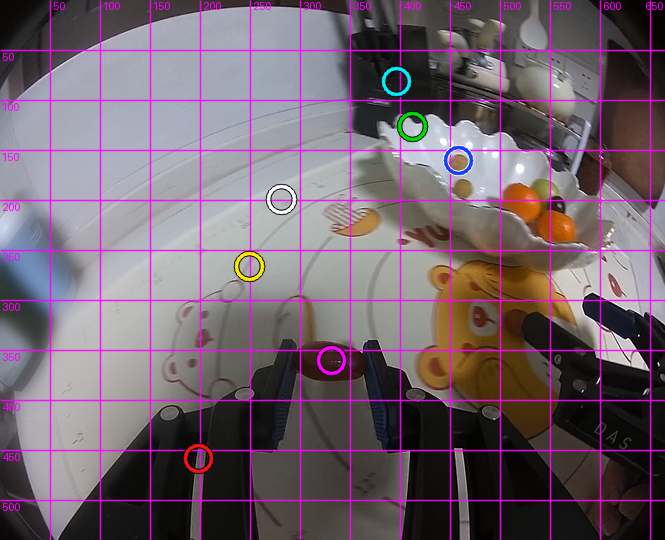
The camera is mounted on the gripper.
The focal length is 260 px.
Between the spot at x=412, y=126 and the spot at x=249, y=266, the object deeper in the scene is the spot at x=412, y=126.
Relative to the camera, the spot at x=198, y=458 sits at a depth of 9.4 cm.
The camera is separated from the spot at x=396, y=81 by 30.6 cm.
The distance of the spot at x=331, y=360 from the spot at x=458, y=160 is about 30.7 cm.
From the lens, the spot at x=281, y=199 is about 26.0 cm away.
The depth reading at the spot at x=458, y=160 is 27.8 cm.
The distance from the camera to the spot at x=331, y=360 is 11.1 cm.
